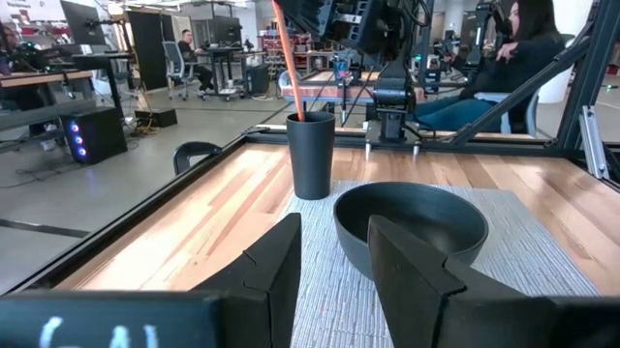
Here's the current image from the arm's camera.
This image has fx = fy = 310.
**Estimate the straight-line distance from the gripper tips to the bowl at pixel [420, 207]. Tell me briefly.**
Something like 11.9 inches.

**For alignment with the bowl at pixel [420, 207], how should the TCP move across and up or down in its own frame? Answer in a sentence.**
Shift 4.8 inches to the right and 4.4 inches down.

